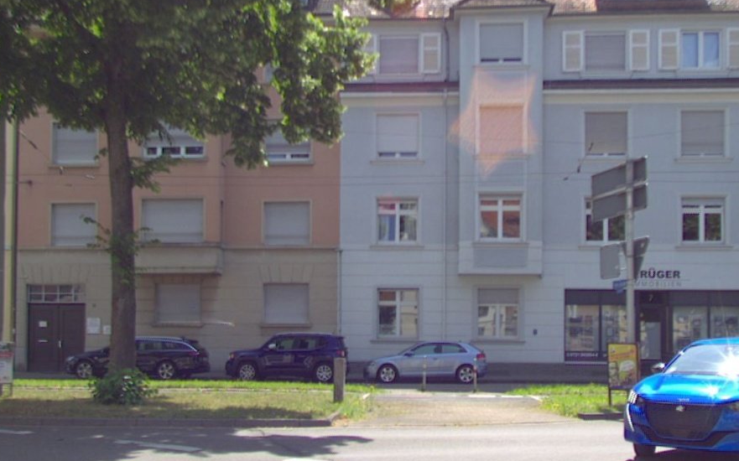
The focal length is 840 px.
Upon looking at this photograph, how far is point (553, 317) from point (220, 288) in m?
12.7

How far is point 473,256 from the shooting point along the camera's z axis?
30884 millimetres

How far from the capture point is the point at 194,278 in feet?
106

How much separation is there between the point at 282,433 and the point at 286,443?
2.04 feet

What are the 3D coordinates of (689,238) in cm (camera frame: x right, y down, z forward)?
(1191, 33, 3139)

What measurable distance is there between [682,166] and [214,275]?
59.3 ft

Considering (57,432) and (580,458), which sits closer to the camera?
(580,458)

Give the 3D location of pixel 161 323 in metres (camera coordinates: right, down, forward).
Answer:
(-8.06, 3.48, 32.24)

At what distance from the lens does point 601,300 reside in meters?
31.5

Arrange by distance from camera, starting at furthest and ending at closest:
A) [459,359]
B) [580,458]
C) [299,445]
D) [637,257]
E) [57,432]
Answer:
[459,359], [637,257], [57,432], [299,445], [580,458]

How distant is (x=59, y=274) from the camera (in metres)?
32.8

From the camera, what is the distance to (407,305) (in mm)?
38257

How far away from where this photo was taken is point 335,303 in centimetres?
3186

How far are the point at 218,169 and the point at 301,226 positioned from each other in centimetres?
380

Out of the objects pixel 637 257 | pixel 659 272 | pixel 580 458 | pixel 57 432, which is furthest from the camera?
pixel 659 272

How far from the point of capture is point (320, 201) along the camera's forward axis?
32.4 m

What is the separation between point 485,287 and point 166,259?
12.1 meters

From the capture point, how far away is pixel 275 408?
13528 mm

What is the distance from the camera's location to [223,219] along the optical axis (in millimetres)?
32579

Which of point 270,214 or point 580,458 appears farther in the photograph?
point 270,214

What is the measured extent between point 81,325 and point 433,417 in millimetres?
23031

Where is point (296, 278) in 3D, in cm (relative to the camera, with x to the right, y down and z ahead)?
(-280, 181, 3210)

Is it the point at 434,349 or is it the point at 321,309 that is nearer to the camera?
the point at 434,349
